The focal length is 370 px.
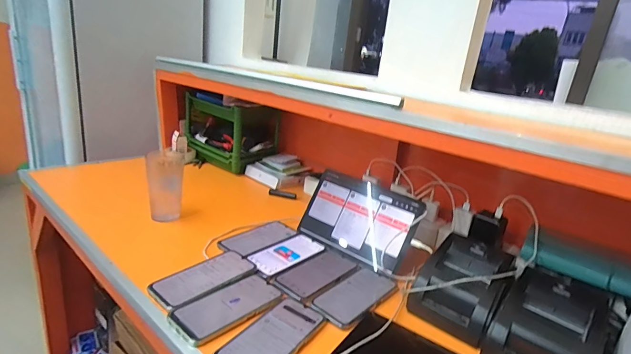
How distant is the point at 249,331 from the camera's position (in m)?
0.527

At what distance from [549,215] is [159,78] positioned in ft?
3.807

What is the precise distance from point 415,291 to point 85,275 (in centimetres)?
112.9

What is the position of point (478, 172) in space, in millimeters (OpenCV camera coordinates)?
(423, -12, 949)

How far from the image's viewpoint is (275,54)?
1.804m

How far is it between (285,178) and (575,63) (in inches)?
78.48

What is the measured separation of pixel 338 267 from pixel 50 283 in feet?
3.340

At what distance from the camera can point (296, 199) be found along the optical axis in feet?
3.423

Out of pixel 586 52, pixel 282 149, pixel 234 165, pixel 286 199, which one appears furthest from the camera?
pixel 586 52

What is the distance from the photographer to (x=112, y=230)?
4.082ft

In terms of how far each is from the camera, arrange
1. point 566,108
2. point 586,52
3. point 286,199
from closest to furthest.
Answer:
point 566,108, point 286,199, point 586,52

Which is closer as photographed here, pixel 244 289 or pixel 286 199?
pixel 244 289

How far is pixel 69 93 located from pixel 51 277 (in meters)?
0.607

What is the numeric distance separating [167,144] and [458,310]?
1.086 metres

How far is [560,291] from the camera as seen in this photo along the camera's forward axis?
1.821 feet

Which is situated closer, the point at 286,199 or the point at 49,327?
the point at 286,199

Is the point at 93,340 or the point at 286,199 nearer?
the point at 286,199

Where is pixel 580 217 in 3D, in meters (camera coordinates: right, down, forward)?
(0.590, 0.091, 0.815)

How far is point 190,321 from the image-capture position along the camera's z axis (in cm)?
52.7

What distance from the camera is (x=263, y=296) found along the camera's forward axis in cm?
60.1

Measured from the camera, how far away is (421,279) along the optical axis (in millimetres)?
606

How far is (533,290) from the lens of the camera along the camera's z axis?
21.97 inches

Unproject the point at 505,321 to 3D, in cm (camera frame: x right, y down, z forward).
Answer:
(27.1, 20.7, 52.1)
